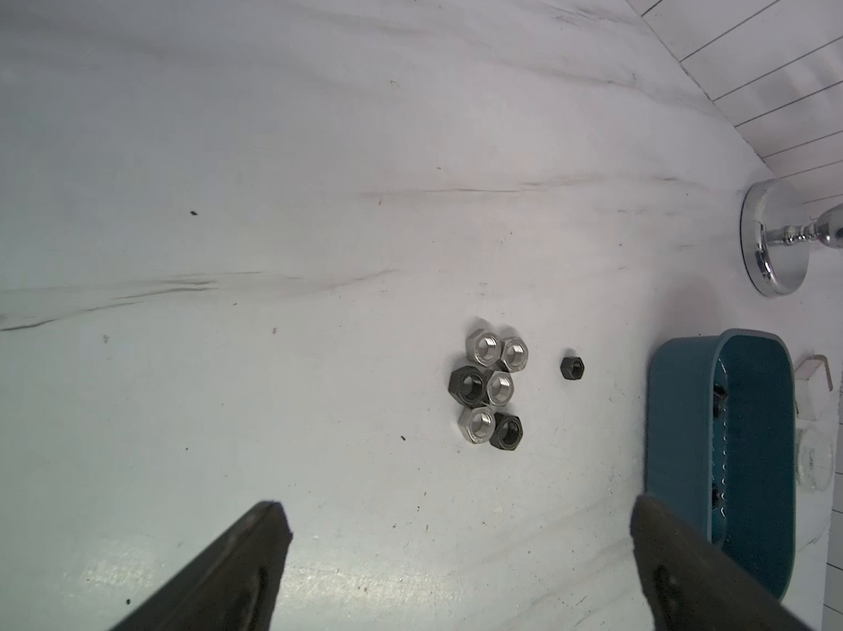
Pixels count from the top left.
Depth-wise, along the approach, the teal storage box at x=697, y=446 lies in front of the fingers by 0.16 m.
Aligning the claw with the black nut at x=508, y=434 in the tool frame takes 0.05 m right and 0.12 m down.
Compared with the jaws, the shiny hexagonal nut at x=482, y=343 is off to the right.
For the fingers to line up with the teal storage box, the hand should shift 0.21 m right.
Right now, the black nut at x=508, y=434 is 0.20 m from the gripper tips.
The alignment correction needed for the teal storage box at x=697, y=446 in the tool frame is 0.21 m right and 0.15 m down.
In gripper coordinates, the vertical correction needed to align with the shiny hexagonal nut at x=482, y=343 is 0.06 m down.
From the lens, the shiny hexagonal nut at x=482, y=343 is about 0.27 m away.
